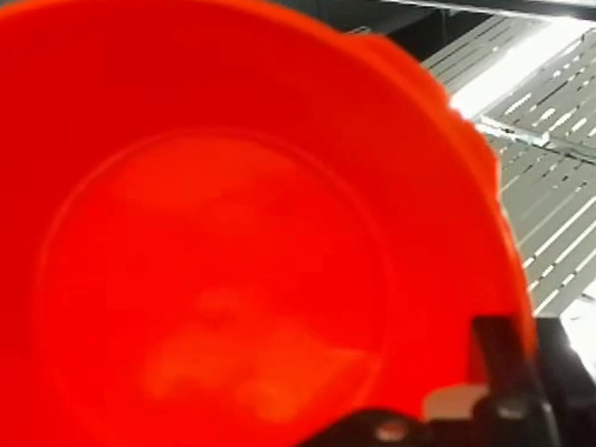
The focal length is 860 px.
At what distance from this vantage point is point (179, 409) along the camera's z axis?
0.218 m

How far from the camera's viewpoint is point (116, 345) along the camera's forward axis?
21.7 cm

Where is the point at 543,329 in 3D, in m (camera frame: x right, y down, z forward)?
(0.045, 0.020, 0.155)

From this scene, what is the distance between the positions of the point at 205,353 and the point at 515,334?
0.092 m

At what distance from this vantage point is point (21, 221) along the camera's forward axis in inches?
7.97

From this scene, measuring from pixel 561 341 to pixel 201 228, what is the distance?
96mm

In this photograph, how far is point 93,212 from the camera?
0.209m

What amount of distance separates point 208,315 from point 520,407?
11.0 centimetres

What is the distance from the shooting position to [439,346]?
19.6 cm

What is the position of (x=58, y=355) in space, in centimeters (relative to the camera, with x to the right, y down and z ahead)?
(-5.8, 3.3, 21.5)

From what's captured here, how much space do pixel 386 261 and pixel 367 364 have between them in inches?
1.09

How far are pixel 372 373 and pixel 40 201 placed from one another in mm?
88

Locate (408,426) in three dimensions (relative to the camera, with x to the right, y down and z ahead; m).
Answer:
(0.015, 0.028, 0.118)

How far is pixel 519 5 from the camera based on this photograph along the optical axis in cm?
120.2

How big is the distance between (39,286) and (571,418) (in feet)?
0.439

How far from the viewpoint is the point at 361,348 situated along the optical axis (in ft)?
0.699

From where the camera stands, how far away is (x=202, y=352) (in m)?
0.218

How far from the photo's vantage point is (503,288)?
0.551 ft
